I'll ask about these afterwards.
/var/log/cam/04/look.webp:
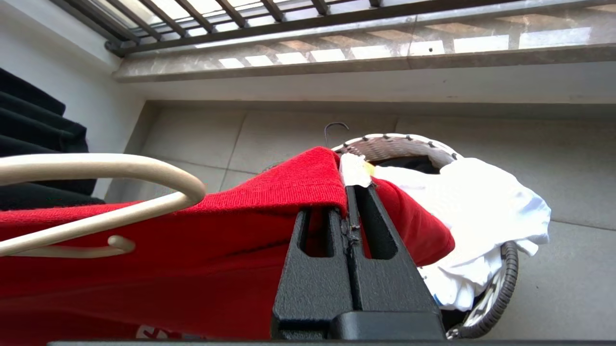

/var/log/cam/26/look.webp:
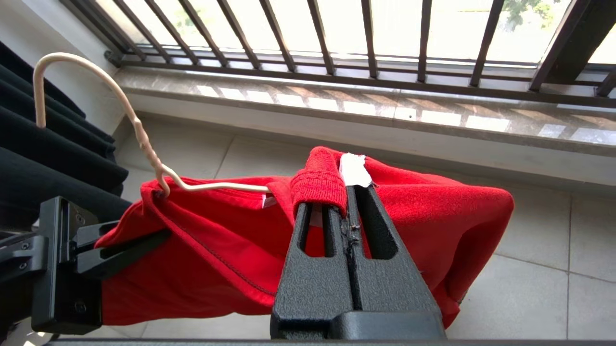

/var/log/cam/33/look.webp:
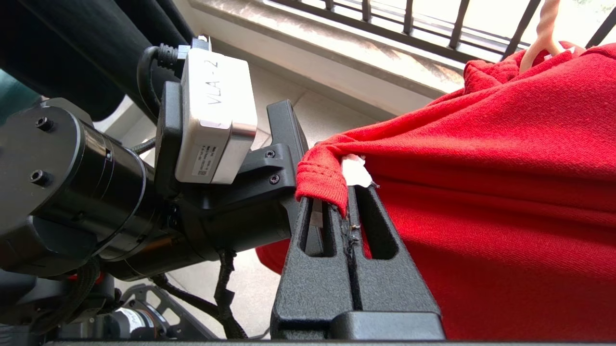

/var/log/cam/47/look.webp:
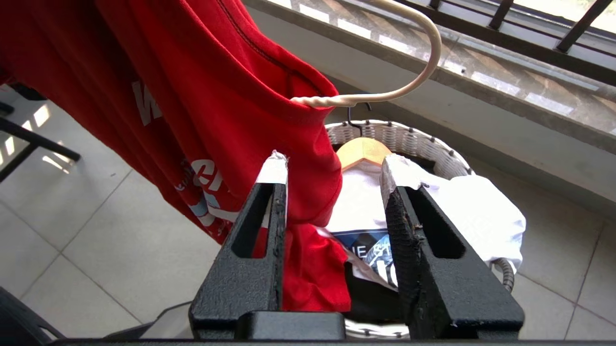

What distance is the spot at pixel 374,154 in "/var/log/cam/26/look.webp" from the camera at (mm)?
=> The camera is 1129 mm from the spot at pixel 374,154 in "/var/log/cam/26/look.webp".
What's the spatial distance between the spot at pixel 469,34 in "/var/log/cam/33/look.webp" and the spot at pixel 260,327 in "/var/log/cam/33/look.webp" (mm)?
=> Looks like 1042 mm.
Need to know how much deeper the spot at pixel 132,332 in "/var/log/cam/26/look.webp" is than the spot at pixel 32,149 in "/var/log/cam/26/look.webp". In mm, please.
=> That's about 575 mm.
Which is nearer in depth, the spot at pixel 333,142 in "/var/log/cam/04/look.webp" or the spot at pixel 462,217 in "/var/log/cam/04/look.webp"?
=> The spot at pixel 462,217 in "/var/log/cam/04/look.webp" is the nearer one.
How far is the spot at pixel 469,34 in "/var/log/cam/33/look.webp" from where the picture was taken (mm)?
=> It's roughly 819 mm from the lens.
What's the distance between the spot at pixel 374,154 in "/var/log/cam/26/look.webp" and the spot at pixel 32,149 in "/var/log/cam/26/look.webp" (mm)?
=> My estimate is 940 mm.
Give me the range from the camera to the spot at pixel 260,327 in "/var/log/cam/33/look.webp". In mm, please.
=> About 953 mm.
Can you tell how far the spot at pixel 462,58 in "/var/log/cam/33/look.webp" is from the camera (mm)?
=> 828 mm or so.
